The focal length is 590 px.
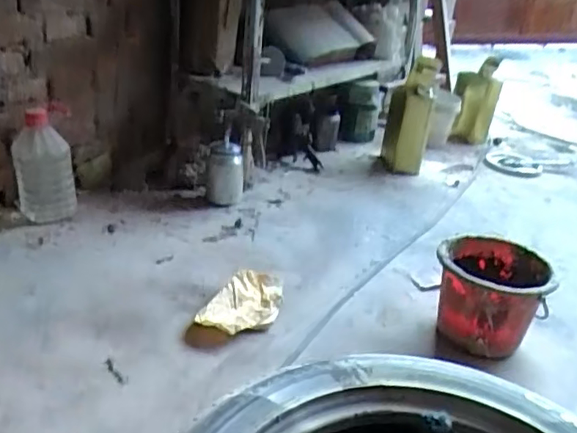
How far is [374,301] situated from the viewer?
1.220 metres

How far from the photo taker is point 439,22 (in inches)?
98.87

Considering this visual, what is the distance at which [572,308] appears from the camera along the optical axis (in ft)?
3.980

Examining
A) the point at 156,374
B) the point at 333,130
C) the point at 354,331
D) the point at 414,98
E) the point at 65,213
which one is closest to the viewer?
the point at 156,374

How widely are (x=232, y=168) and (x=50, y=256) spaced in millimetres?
487

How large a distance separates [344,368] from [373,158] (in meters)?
1.203

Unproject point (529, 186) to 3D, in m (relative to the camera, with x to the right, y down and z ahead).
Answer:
(0.728, -0.092, 1.753)

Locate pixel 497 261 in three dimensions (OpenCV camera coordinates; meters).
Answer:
(0.409, 0.088, 1.138)

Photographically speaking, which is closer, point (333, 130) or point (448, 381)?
point (448, 381)

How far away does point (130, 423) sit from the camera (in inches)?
34.48

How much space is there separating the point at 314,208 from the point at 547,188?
28.58 inches

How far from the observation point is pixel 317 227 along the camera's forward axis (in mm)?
1472

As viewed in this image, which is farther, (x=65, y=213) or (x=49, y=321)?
(x=65, y=213)

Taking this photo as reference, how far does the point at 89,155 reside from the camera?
1552 mm

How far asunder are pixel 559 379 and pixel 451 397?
0.438 metres

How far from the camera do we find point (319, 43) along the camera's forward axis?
1.788 metres

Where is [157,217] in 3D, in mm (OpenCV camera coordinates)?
(-326, 3, 1466)

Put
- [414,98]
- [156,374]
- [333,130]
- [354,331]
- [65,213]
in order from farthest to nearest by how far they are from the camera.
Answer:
[333,130] > [414,98] > [65,213] > [354,331] > [156,374]

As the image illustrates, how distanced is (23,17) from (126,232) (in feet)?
1.795

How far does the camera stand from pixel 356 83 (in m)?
1.810

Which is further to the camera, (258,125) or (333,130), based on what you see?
(333,130)

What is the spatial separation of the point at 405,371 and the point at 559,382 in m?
0.459

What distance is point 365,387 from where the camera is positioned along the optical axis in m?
0.701
